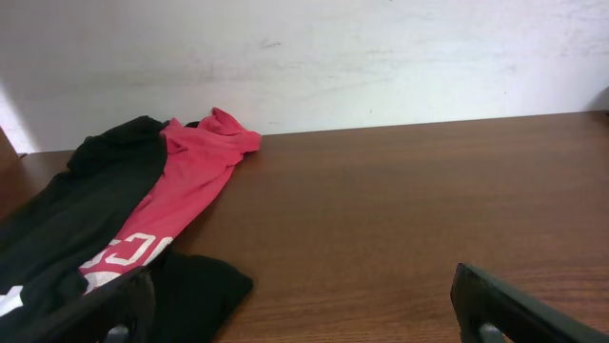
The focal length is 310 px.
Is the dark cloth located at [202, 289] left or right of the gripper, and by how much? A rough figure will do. Left: 9 centimeters.
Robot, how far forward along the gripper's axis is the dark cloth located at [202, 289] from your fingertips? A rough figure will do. 14 centimeters.
